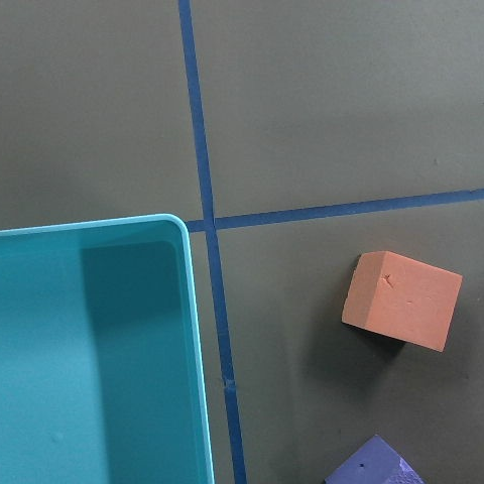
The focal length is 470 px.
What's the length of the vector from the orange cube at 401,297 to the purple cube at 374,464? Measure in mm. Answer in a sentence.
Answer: Between the orange cube at 401,297 and the purple cube at 374,464, the distance is 137 millimeters.
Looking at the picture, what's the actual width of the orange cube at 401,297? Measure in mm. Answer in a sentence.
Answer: The width of the orange cube at 401,297 is 80 millimeters.
